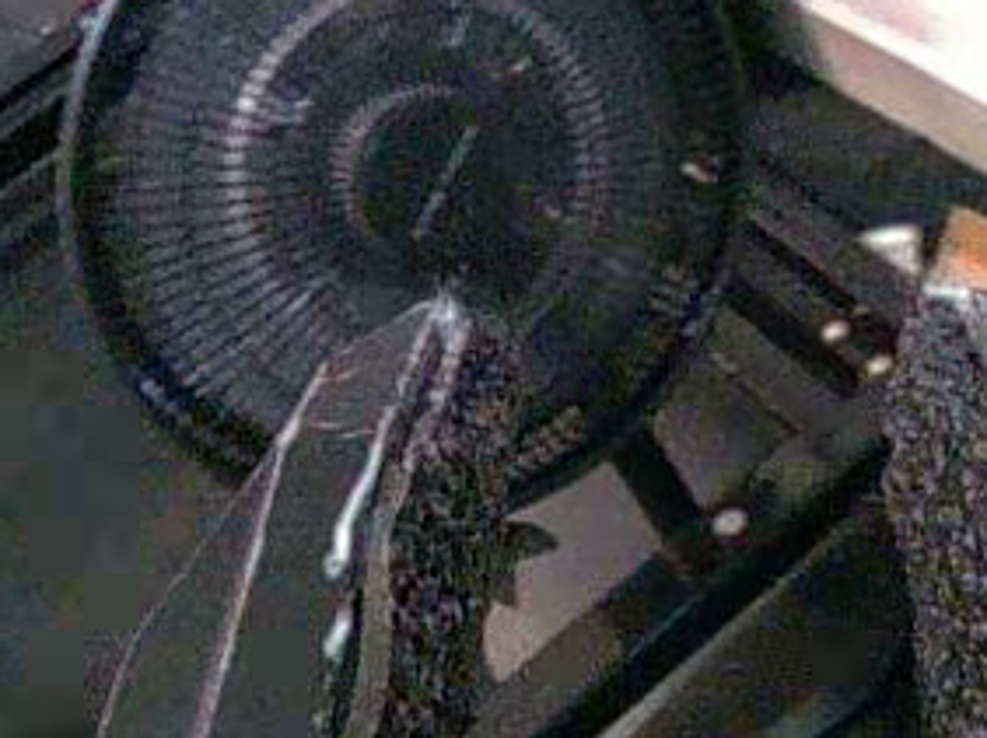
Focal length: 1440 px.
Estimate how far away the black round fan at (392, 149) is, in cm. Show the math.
True span ≈ 32.9 cm
Opposite edges: (67, 118), (736, 183)
Span in pixels = sqrt((736 - 67)^2 + (183 - 118)^2) = 672 px
Distance from the camera = focal length * true span / span in pixels = 1440 * 32.9 / 672 = 70.5 cm
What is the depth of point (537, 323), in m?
0.719
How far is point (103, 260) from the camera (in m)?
0.617
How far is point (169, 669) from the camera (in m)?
0.075
